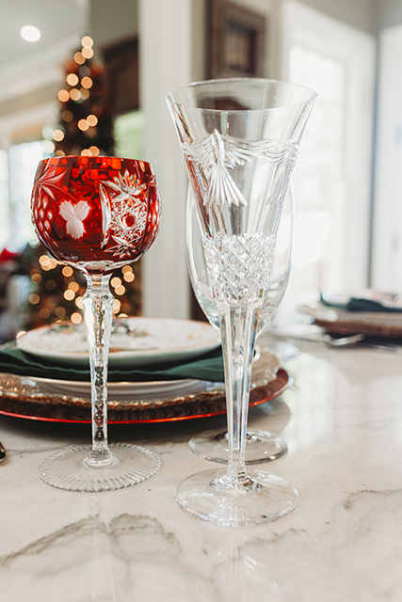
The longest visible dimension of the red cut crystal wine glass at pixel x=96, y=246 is 21.2 cm.
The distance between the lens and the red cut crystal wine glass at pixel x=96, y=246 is 55.7 cm.
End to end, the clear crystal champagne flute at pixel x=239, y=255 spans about 27.0 cm.
